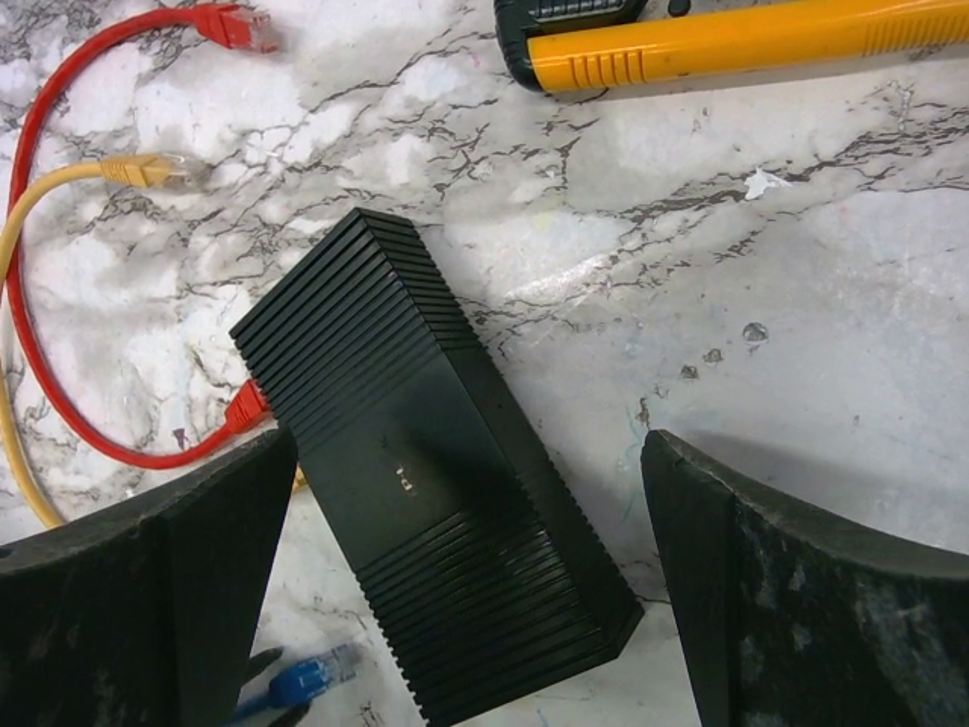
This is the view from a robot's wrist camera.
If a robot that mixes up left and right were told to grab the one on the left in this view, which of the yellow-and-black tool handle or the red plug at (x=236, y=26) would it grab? The yellow-and-black tool handle
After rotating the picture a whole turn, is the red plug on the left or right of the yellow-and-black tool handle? Left
